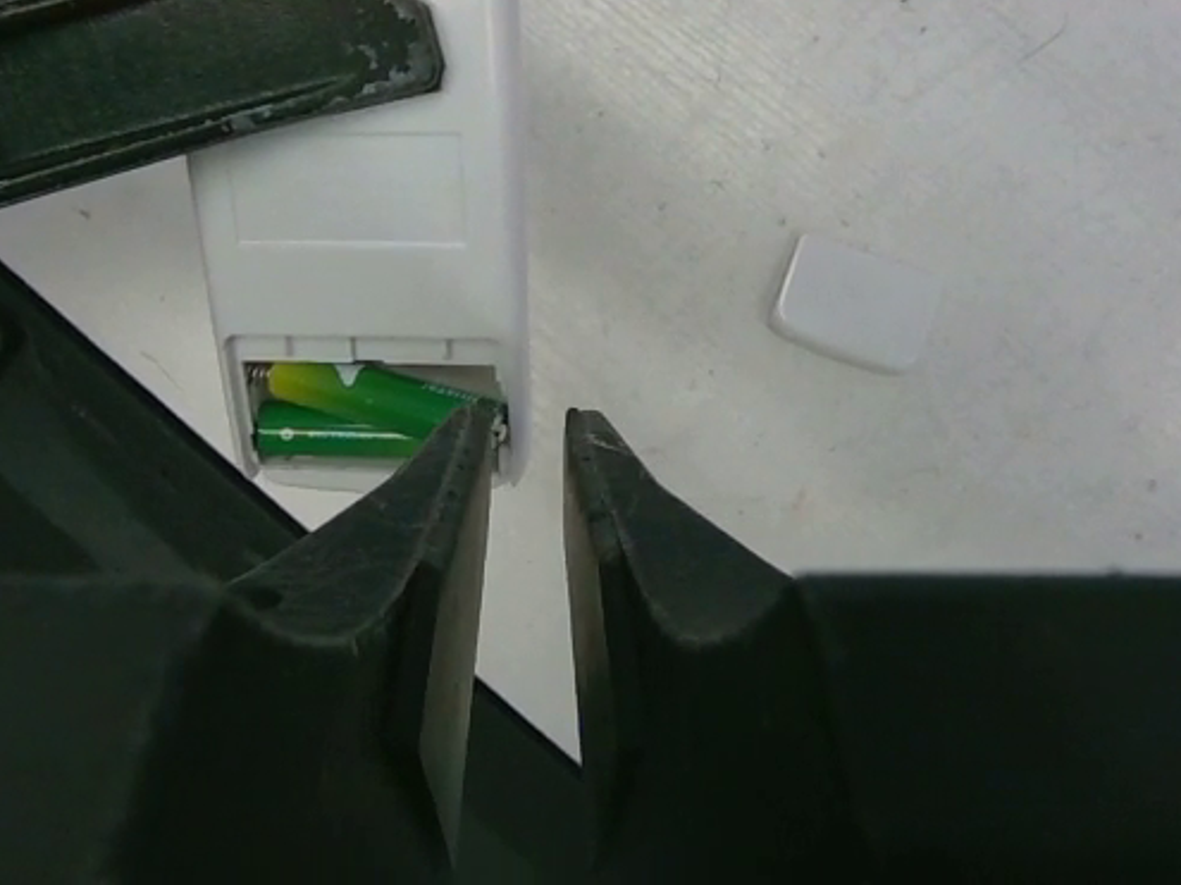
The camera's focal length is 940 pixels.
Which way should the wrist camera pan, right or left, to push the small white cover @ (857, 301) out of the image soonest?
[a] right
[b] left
b

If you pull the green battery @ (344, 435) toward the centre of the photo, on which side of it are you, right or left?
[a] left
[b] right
b

